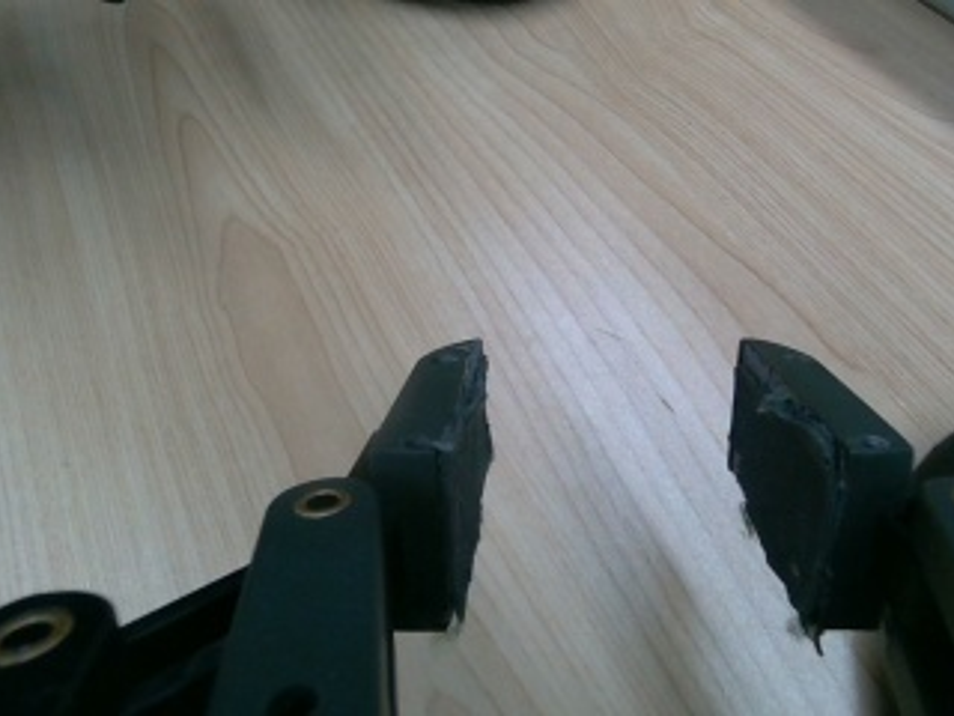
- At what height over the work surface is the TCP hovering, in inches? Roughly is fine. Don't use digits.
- two inches
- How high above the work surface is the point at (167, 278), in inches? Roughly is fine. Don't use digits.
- zero inches
